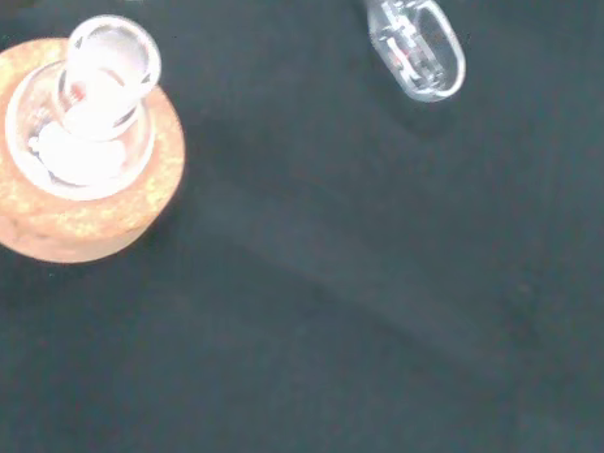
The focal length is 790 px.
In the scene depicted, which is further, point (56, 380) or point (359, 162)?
point (359, 162)

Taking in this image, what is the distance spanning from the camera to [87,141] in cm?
27.7

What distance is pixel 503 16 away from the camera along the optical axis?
1.546 feet

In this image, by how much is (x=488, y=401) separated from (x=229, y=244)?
0.478 ft

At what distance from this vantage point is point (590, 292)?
43.0 centimetres

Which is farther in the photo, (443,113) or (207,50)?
(443,113)

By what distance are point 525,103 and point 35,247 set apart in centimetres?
28.8

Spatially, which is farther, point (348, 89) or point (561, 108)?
point (561, 108)

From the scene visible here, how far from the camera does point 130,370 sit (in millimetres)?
302

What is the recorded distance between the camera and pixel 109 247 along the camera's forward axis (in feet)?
0.99

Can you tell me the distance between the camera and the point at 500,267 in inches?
15.96

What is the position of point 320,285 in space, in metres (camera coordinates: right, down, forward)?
(0.008, 0.026, 0.352)

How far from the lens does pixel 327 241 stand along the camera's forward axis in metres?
0.36

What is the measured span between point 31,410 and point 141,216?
0.254 feet

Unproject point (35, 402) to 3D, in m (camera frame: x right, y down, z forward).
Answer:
(-0.093, 0.062, 0.284)

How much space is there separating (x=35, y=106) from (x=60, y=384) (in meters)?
0.10

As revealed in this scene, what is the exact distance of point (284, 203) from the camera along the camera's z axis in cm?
35.7

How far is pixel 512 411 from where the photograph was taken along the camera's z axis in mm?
378

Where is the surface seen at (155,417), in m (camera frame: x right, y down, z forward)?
(-0.055, 0.072, 0.301)

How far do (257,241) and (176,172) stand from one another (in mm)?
55

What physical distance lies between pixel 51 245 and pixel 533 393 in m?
0.24

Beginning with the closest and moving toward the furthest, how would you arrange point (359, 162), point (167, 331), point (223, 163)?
point (167, 331) < point (223, 163) < point (359, 162)

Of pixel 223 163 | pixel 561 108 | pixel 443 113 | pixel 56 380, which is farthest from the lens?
pixel 561 108
